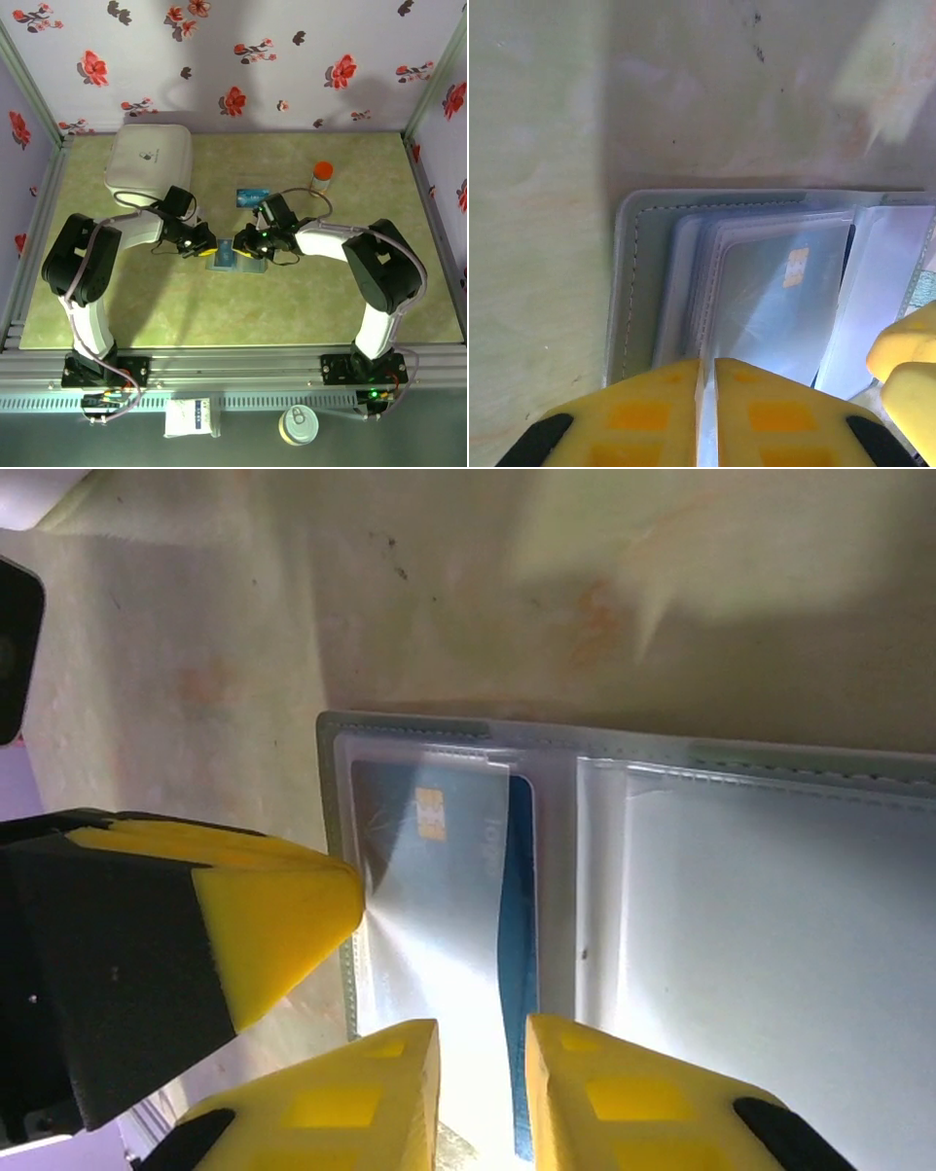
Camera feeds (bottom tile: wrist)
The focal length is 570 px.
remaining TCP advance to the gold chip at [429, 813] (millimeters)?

The gold chip at [429, 813]: 43 mm.

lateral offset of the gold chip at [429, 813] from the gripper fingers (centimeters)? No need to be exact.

Something like 1 cm to the left.

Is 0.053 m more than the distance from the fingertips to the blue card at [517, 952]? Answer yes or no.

yes

